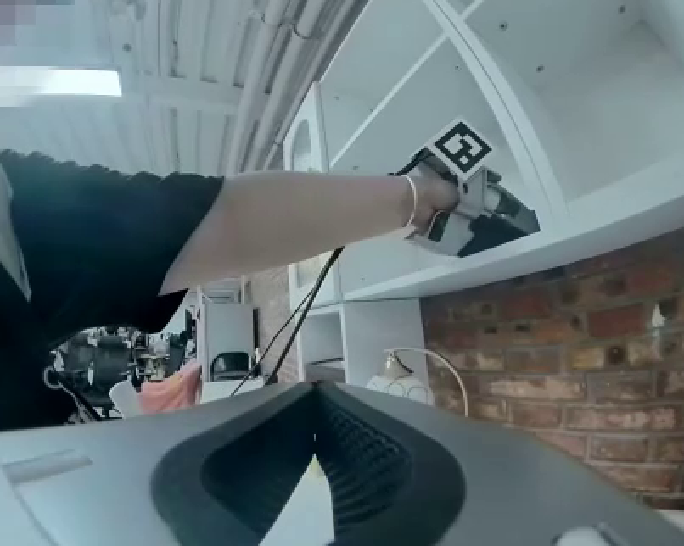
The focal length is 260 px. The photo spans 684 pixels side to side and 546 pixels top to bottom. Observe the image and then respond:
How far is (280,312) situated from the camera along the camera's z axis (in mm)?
1991

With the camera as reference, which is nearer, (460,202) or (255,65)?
(460,202)

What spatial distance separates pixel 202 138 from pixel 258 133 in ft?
2.84

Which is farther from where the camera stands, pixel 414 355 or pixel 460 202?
pixel 414 355

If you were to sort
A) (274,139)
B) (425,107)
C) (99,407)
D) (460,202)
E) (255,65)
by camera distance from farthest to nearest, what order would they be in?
(99,407) → (274,139) → (255,65) → (425,107) → (460,202)

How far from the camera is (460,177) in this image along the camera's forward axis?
268 mm

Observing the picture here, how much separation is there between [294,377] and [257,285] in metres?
1.43

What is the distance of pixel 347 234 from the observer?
0.28 m

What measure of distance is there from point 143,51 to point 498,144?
6.796 ft

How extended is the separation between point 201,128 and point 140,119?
55.1 cm

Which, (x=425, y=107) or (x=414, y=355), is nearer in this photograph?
(x=425, y=107)

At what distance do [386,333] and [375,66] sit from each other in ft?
2.34

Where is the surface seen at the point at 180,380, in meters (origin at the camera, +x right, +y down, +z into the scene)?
(-1.438, 0.996, 1.986)

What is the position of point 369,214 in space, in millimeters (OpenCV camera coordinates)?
(30, -64, 278)

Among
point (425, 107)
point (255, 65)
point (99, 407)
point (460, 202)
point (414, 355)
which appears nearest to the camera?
point (460, 202)

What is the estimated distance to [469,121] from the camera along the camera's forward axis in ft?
1.50

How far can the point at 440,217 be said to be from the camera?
297 mm

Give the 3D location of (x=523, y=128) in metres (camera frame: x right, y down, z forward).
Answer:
(0.190, -0.146, 0.216)

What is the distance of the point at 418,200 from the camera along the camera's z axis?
28.8 cm

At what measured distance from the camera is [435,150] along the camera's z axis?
0.28 meters

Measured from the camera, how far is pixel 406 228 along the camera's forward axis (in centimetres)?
30.8

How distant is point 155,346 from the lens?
10.583 ft

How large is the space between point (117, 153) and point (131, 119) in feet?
1.86
